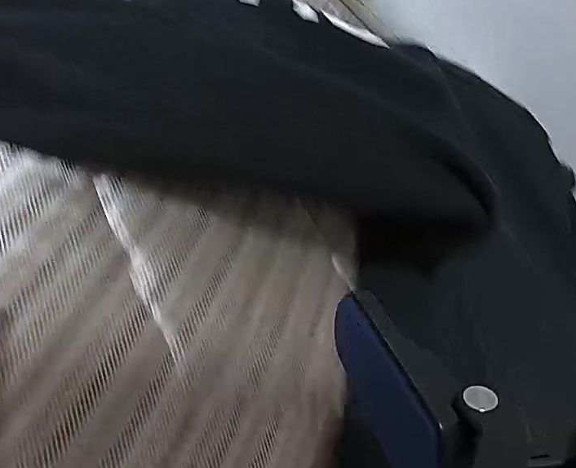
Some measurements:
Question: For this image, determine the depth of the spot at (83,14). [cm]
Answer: 15.9 cm

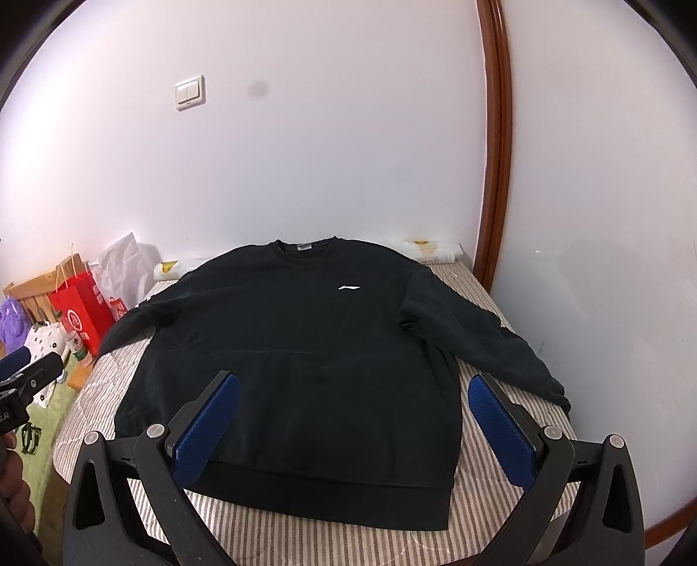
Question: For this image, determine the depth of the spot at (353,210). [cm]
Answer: 65.7 cm

